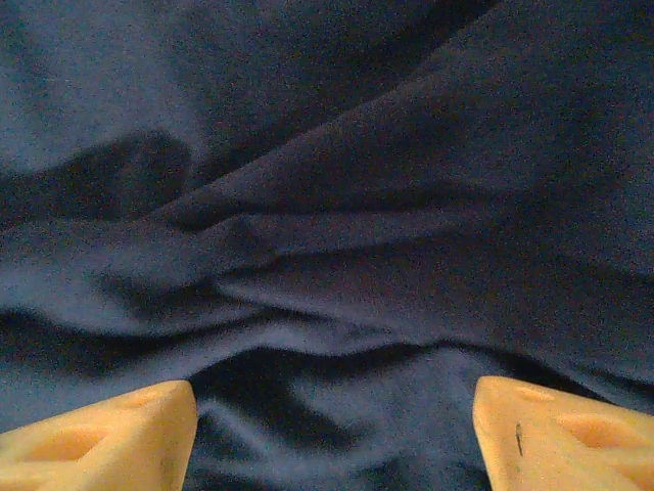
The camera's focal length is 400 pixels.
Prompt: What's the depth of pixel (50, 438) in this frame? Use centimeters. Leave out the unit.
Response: 6.8

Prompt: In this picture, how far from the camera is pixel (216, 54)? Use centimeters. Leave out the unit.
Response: 14.6

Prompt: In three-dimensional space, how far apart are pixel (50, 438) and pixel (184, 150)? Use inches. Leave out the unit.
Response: 4.3

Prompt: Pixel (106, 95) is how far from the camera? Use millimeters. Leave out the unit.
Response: 155

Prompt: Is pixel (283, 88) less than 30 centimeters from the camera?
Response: Yep

